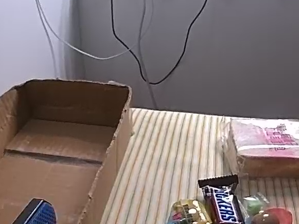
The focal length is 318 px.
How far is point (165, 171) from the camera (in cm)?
35.4
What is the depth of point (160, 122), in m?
0.434
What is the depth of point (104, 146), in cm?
37.6
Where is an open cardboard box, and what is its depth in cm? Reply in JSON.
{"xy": [23, 175], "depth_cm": 32.2}
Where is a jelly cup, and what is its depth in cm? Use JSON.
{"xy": [190, 219], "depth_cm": 27.6}
